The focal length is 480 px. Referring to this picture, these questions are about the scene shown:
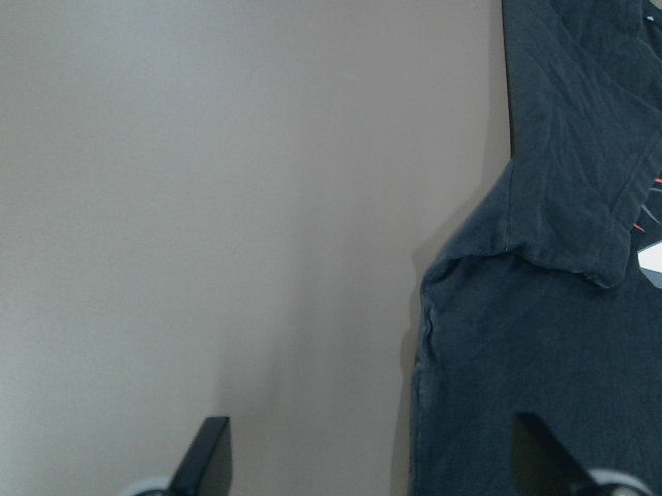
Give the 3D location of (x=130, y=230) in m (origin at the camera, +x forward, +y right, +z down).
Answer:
(0.272, -0.113, -0.011)

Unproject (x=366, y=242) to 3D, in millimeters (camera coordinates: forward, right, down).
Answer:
(317, 23, -5)

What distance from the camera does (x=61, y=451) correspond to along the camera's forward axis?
22.9cm

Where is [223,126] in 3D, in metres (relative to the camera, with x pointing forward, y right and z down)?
(0.314, -0.070, -0.081)

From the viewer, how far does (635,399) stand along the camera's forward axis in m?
0.360

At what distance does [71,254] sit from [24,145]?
71 millimetres

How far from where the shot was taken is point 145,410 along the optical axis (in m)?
0.246

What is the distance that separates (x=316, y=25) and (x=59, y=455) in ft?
1.082

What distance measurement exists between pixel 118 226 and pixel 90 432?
108 millimetres

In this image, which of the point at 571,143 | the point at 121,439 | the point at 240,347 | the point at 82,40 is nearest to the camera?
the point at 121,439

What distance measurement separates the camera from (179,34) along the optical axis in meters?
0.330

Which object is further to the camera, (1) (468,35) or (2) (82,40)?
(1) (468,35)

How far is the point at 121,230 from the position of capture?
0.886 feet

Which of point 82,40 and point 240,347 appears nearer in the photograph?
point 240,347

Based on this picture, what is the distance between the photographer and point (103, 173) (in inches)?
10.96

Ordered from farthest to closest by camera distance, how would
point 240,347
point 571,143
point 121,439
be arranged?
point 571,143
point 240,347
point 121,439

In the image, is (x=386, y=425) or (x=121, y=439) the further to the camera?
(x=386, y=425)

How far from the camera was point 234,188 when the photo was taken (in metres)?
0.301

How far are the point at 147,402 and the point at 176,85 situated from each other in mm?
198

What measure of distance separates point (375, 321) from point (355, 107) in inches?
6.27

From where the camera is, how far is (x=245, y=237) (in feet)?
0.959

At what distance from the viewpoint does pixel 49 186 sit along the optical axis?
26.6cm

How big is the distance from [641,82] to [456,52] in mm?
209
